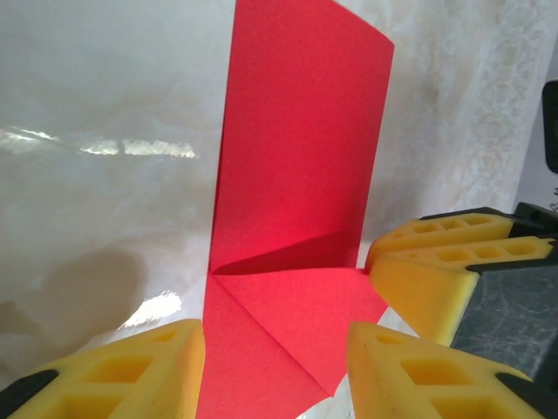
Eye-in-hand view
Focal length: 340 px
Which one is farther, camera-wise: the spot at pixel [61, 369] or the spot at pixel [370, 305]?
spot at pixel [370, 305]

Estimate how far the spot at pixel [370, 305] lies from the spot at pixel [74, 126] in the physical scene. (Unit: m) No need to be exact. Leave out the unit.
0.18

Of the spot at pixel [193, 151] and the spot at pixel [271, 256], which lies nearer to the camera?
spot at pixel [193, 151]

